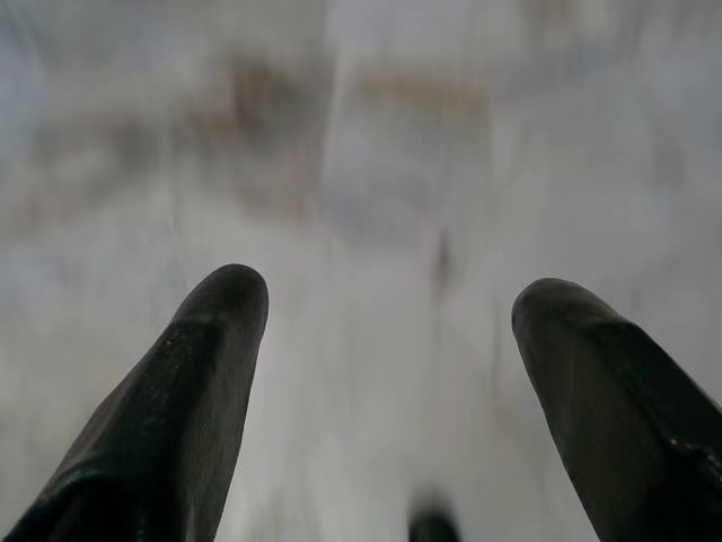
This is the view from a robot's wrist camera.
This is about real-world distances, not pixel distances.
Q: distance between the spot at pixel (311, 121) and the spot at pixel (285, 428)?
The distance is about 575 mm.
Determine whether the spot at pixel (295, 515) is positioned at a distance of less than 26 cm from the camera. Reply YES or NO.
NO
